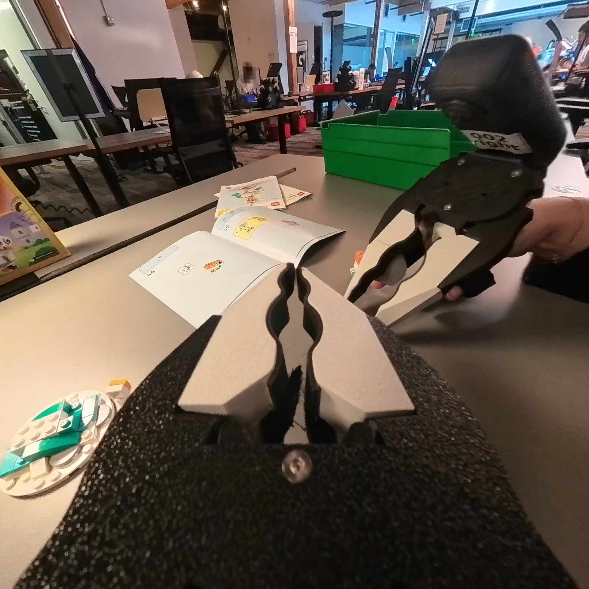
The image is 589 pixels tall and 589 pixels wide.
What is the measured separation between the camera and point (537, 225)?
19.1 cm

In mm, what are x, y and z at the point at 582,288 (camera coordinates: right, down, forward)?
(268, -5, 230)

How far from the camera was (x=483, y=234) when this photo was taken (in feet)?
0.559

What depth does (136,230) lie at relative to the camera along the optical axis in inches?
16.62

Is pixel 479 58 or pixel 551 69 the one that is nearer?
pixel 479 58

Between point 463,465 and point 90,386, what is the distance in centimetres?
24.8

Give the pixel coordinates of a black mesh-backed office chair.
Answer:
(194, 133)

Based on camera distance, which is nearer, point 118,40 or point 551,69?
point 551,69

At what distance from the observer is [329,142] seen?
0.540 m

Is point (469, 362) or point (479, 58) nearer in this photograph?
point (479, 58)

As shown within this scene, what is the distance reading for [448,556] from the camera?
0.039m

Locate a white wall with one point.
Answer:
[140,35]

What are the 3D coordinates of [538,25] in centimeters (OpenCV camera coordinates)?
(394.3, -434.0, 399.3)

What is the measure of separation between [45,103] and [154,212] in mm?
6742

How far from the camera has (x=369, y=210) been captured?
0.414m

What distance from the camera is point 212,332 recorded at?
88mm

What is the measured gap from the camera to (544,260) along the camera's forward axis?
0.853 feet

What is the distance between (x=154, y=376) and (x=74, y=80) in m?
2.183

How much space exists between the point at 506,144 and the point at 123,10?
7.931 meters
